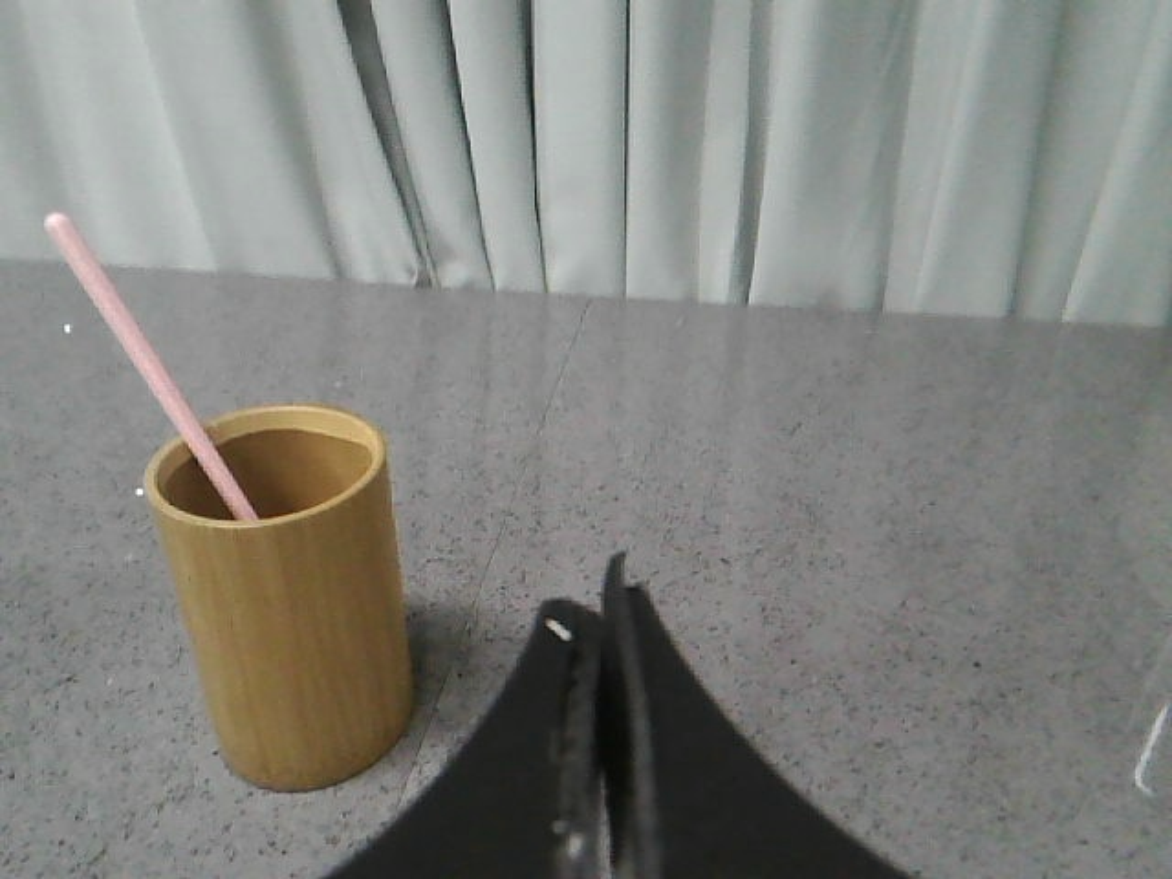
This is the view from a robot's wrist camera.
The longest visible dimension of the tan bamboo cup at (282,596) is 149 mm.
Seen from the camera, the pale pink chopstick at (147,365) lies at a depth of 323 mm.
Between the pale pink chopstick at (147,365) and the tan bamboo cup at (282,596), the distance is 96 mm.
